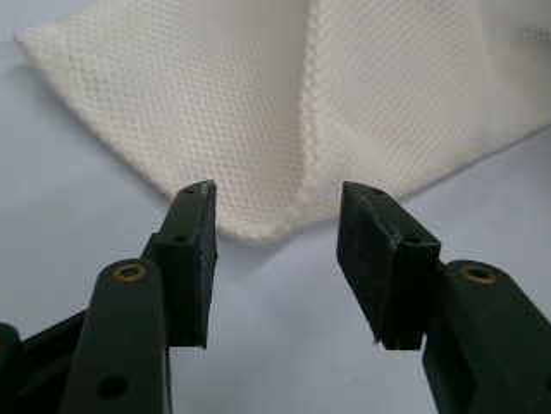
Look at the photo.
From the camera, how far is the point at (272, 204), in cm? 18.0 cm
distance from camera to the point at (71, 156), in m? 0.150 m
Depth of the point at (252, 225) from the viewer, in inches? 6.7 in
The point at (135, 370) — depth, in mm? 50 mm
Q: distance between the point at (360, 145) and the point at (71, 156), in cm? 14.2 cm
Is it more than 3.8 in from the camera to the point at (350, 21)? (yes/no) Yes
